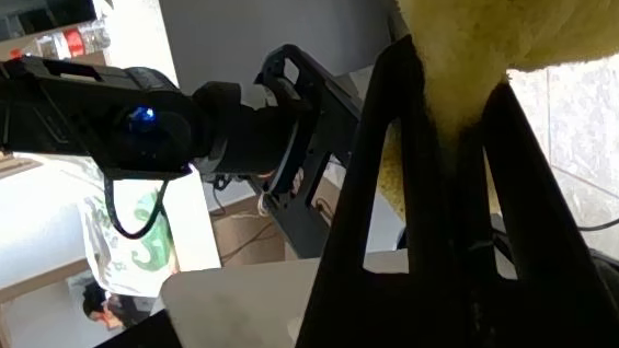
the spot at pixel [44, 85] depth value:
0.53 m
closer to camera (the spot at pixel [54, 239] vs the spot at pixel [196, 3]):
the spot at pixel [196, 3]
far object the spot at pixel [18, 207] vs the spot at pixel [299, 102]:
the spot at pixel [18, 207]
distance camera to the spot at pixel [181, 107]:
0.60 m
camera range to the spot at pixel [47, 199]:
3.53 m
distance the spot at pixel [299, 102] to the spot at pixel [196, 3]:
0.69 m
